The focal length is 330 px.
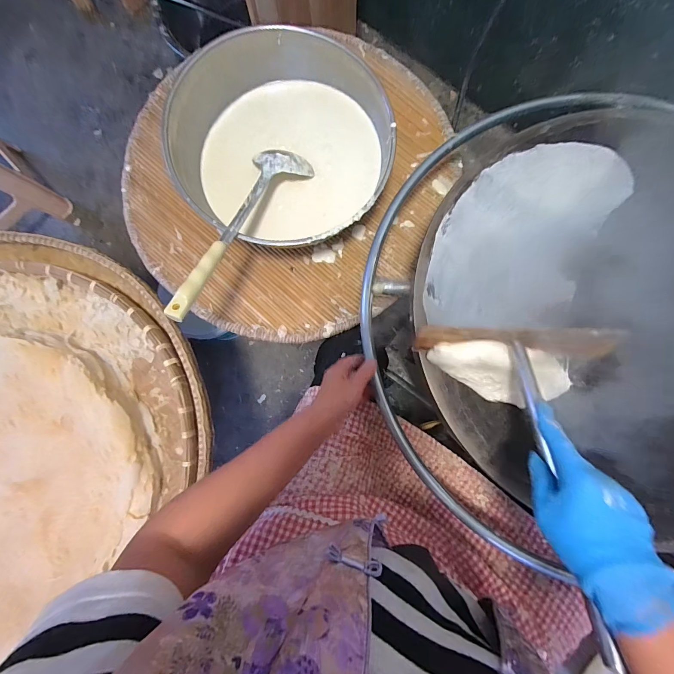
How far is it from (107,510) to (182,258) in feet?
1.456

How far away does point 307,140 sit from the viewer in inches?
22.68

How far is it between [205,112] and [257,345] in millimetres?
617

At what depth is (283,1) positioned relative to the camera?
0.747 meters

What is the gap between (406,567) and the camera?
0.994 ft

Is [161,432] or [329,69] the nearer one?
[329,69]

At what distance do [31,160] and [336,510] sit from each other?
135.3cm

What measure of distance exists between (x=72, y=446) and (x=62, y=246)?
35.9cm

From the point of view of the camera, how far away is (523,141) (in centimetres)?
60.1

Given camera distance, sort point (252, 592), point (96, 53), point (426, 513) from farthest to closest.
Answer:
point (96, 53), point (426, 513), point (252, 592)

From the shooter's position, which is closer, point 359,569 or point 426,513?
point 359,569

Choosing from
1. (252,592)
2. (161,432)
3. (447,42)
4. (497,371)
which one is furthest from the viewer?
(447,42)

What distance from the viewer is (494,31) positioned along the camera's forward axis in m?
0.919

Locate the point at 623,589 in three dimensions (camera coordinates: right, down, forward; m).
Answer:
(0.210, 0.184, 0.243)

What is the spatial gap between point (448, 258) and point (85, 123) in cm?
128.9

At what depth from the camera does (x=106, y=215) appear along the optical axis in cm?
107.0

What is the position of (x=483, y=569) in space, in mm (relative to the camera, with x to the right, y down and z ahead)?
(197, 312, 447)

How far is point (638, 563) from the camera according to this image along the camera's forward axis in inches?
9.87

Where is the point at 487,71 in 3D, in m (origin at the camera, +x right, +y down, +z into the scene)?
(0.454, -0.804, 1.006)

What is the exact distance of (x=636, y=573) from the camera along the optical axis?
0.809 ft

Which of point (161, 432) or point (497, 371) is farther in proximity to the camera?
point (161, 432)

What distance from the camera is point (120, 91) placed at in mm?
1101

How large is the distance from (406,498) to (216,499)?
333 millimetres
